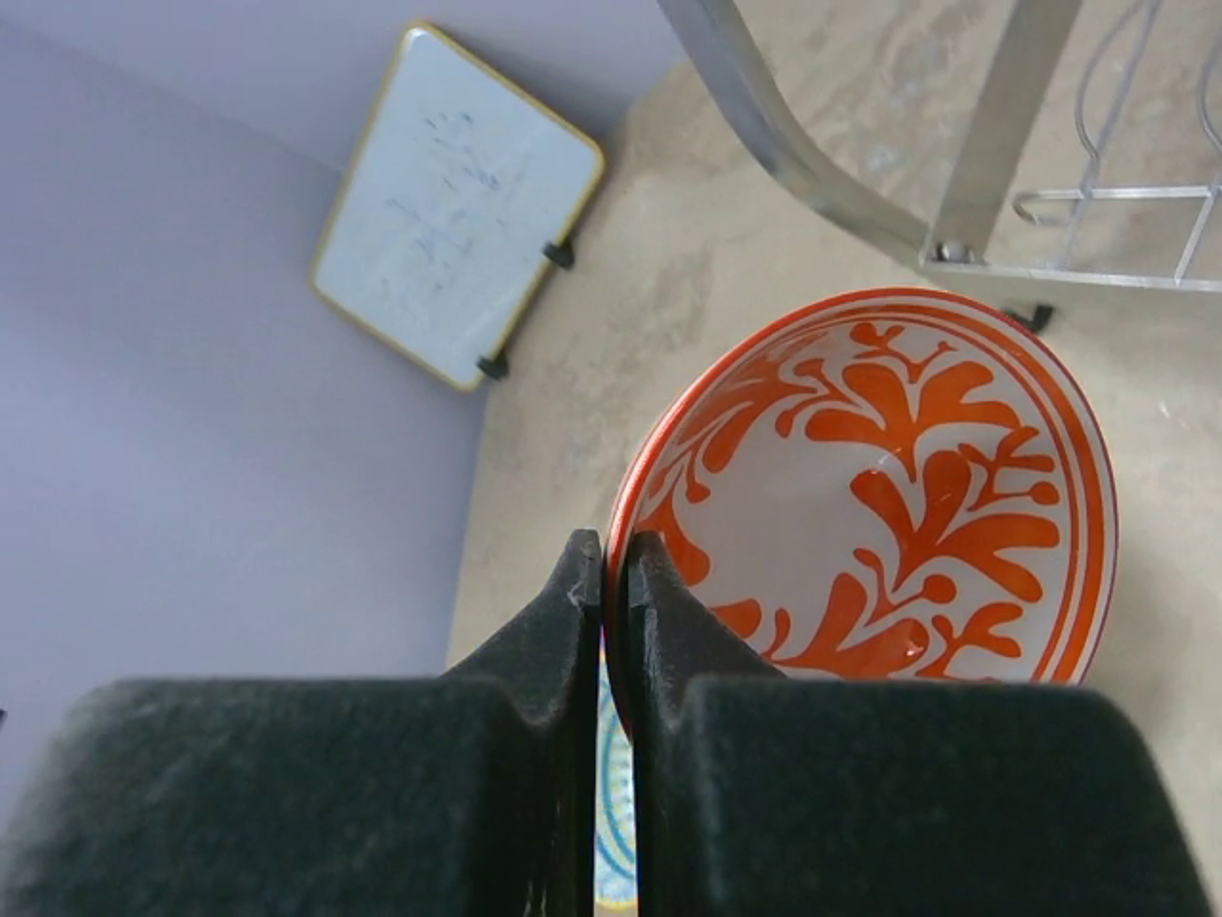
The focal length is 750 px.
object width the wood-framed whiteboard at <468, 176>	216 mm
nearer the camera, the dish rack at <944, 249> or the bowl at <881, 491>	the bowl
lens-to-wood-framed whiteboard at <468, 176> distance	710 mm
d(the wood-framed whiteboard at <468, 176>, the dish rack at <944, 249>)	554 mm
